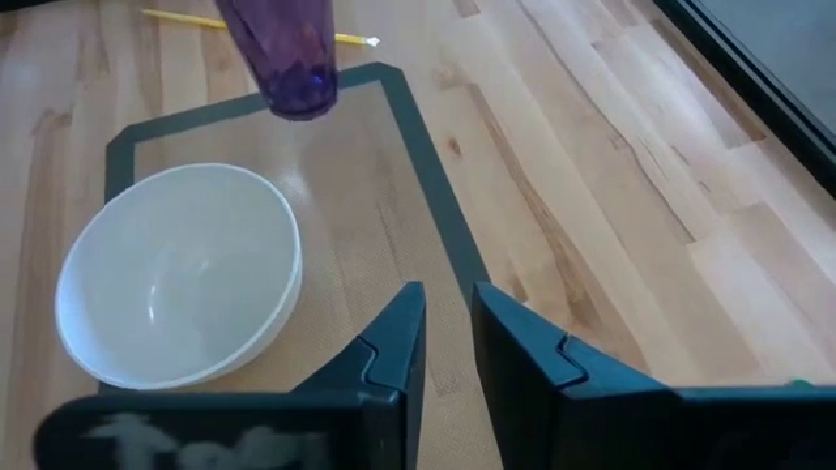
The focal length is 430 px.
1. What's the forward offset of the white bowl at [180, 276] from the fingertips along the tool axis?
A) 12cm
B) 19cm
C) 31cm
B
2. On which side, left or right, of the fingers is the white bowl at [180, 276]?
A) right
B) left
B
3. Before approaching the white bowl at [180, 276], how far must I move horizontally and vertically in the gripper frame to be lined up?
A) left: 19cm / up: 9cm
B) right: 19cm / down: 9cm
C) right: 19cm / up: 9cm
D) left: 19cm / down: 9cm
D
